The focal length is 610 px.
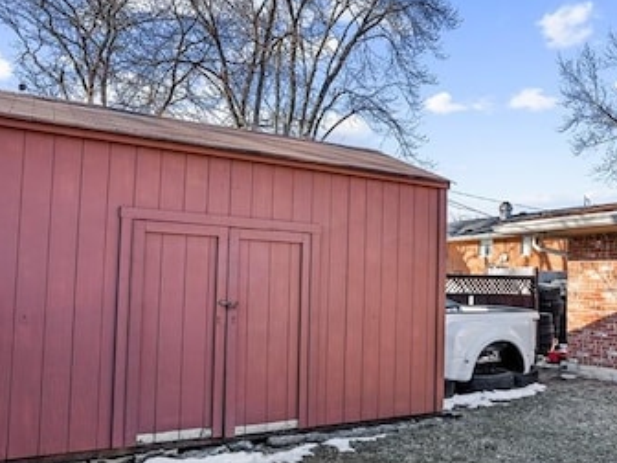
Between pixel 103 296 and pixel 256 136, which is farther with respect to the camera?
pixel 256 136

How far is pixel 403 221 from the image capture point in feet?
18.9

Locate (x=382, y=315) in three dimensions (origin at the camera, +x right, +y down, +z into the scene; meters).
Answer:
(0.70, 0.78, 5.55)

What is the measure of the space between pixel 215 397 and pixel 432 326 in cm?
228

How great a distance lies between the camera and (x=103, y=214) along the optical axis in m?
4.42

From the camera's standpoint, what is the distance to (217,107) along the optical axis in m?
16.3

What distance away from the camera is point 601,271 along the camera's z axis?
349 inches

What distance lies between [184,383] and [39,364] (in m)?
1.01

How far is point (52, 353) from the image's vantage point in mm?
4213

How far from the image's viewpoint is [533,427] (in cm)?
549

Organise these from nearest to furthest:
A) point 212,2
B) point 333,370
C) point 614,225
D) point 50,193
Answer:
1. point 50,193
2. point 333,370
3. point 614,225
4. point 212,2

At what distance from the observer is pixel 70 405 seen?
4249 millimetres

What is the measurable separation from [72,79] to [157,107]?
7.06 feet

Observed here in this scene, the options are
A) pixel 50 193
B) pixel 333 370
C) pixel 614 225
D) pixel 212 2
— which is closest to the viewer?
pixel 50 193

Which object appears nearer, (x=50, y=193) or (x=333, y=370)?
(x=50, y=193)

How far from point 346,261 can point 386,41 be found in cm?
1199

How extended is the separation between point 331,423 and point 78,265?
2468 mm

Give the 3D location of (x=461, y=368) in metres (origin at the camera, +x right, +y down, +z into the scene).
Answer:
(1.74, 1.55, 6.70)

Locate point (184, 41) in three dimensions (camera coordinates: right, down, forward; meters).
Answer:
(-3.13, -4.84, 15.95)

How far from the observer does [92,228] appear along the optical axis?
4392 mm

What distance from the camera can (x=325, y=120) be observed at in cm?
1654

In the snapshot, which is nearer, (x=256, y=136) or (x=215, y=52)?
(x=256, y=136)

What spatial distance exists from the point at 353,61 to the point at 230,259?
1248 cm
